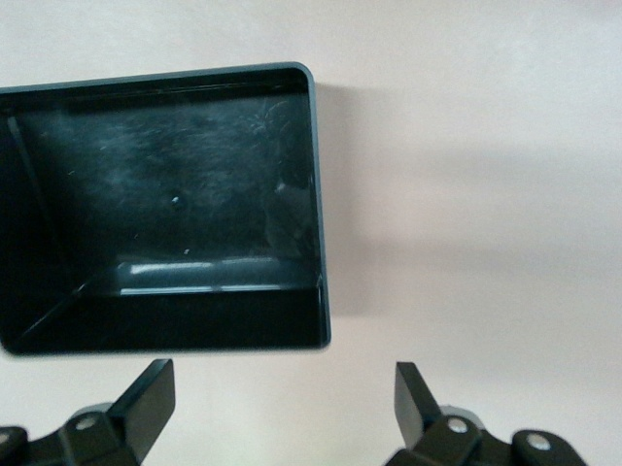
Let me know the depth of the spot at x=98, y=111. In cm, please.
Around 37.2 centimeters.

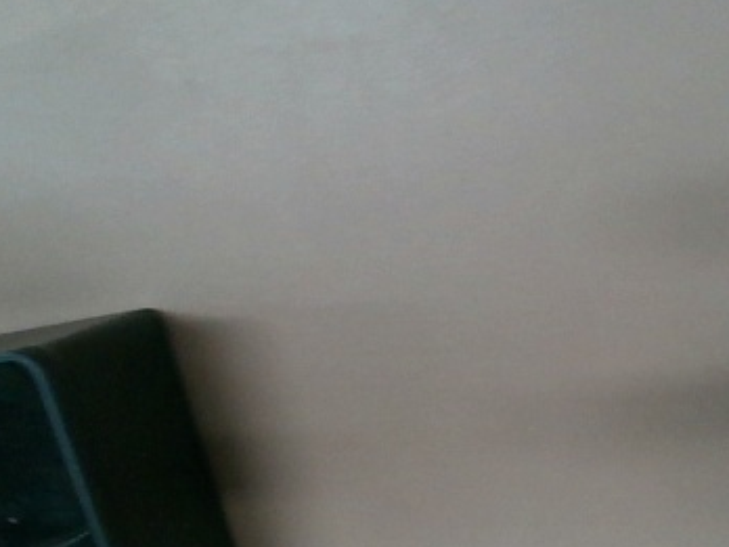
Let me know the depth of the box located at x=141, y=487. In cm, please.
Around 37.3 centimeters.

